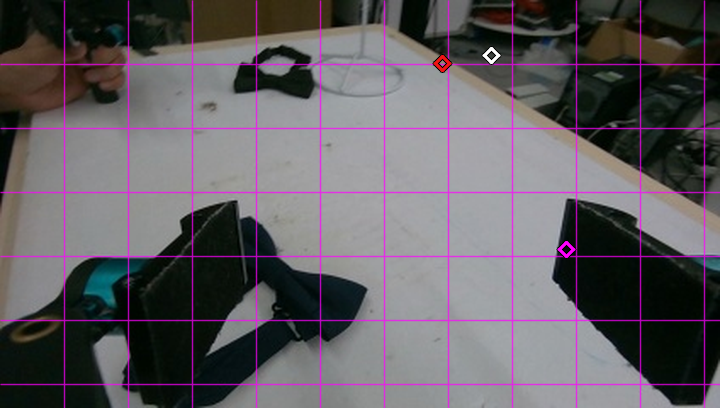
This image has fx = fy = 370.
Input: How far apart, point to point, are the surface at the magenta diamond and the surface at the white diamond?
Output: 2746 millimetres
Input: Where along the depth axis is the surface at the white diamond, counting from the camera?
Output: 2504 millimetres
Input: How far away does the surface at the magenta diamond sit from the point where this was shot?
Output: 96 millimetres
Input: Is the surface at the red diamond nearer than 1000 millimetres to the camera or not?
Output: yes
